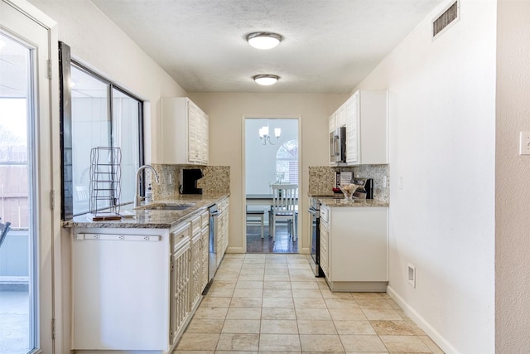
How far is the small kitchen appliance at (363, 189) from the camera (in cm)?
385.2
